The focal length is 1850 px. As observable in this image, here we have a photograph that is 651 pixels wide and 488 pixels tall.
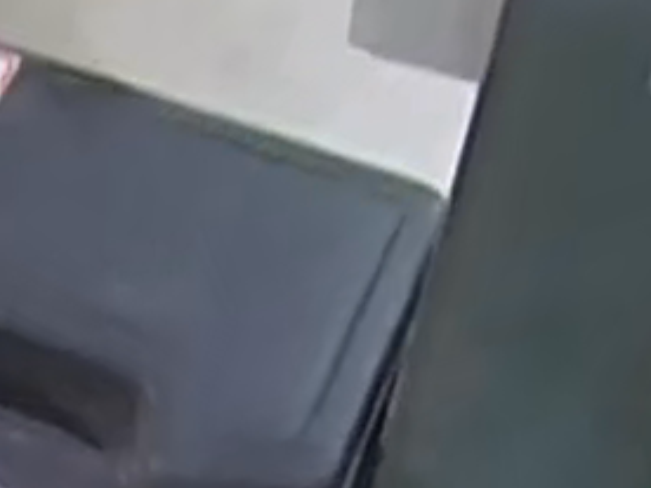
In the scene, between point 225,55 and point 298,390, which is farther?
point 225,55

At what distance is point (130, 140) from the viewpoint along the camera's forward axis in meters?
0.763

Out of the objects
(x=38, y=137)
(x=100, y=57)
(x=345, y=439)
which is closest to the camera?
(x=345, y=439)

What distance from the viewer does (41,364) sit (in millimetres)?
688

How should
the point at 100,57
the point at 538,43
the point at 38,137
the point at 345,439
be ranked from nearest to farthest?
the point at 538,43 → the point at 345,439 → the point at 38,137 → the point at 100,57

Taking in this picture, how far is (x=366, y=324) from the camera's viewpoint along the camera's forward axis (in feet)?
2.315

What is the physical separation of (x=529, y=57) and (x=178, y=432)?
8.74 inches

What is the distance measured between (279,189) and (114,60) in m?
0.166

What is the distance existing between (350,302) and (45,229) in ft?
0.413

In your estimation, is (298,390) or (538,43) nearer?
(538,43)

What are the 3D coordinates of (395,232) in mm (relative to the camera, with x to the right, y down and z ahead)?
(27, -5, 734)

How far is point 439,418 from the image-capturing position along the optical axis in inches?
25.74

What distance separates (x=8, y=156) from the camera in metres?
0.752

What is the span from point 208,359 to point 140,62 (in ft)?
0.744

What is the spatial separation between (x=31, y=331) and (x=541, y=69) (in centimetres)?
25.6

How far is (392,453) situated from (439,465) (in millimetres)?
18

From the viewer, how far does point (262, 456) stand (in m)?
0.670

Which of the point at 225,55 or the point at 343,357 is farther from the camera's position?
the point at 225,55

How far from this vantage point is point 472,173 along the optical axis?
573mm

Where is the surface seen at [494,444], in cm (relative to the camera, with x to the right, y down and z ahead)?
(5.8, 7.0, 65.2)

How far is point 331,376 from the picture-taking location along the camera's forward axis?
2.269 ft

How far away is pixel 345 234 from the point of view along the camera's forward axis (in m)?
0.735

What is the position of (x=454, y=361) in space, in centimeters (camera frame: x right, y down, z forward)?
(4.3, 4.0, 63.2)
